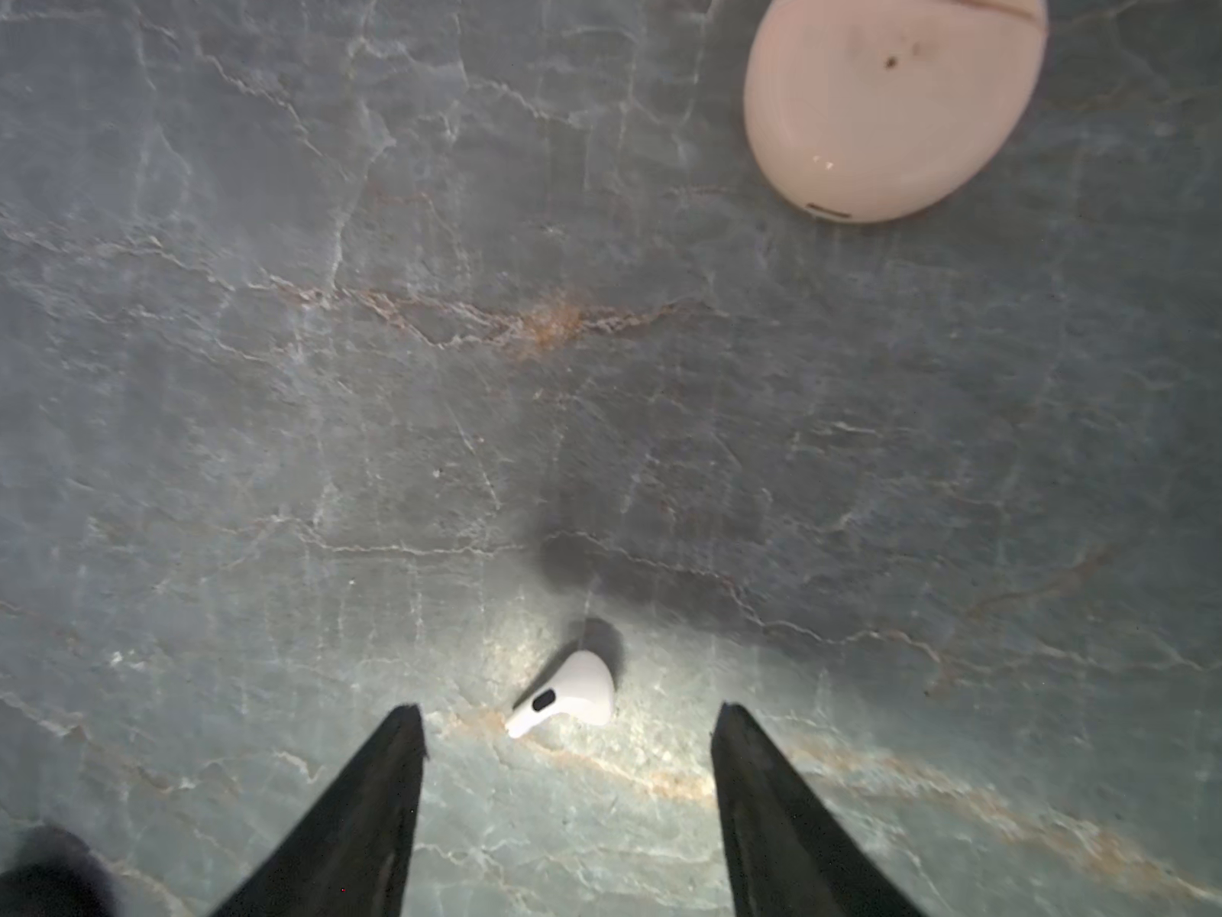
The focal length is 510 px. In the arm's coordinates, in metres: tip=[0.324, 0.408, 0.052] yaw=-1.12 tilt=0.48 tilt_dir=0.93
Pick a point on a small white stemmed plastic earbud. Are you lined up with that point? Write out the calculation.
Small white stemmed plastic earbud: pixel (577, 692)
Going straight down, the gripper lands at: (589, 662)
Error right in the picture ≈ -0.003 m
Error up in the picture ≈ -0.005 m
Picture right, in the arm's axes = (cos(yaw), sin(yaw)) = (cos(-1.12), sin(-1.12)) = (0.436, -0.900)
Picture up, in the arm's axes = (-sin(yaw), cos(yaw)) = (0.900, 0.436)
Move = error right × picture right + error up × picture up = -0.003 × (0.436, -0.900) + (-0.005) × (0.900, 0.436) = (-0.006, 0.001) m
Target = tip + move = (0.324, 0.408) + (-0.006, 0.001) = (0.318, 0.409) m
Distance to move = √((-0.006)² + 0.001²) = 0.006 m
Lined up (within 0.02 m)? 0.006 < 0.02, so yes
